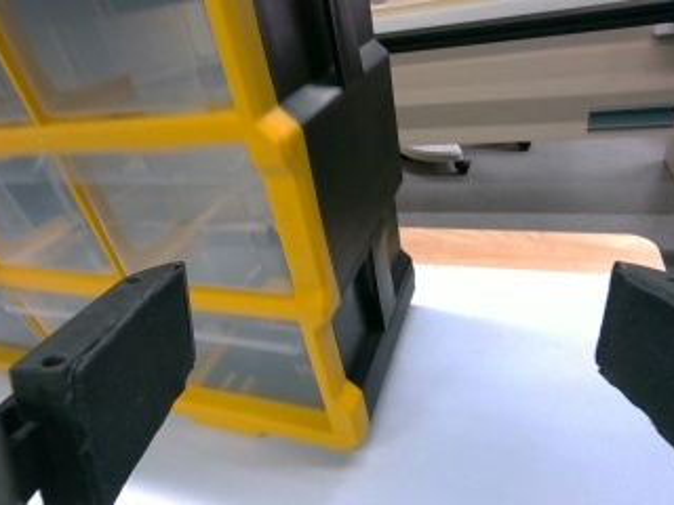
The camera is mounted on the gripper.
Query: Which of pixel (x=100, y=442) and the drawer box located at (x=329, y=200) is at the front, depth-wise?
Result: pixel (x=100, y=442)
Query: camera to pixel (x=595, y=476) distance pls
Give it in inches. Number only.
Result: 10
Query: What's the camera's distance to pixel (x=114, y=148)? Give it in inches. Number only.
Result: 8
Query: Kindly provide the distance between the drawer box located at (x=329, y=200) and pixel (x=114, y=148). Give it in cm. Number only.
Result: 10
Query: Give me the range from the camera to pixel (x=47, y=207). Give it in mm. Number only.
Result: 263
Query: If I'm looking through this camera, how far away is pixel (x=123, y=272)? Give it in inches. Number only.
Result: 11
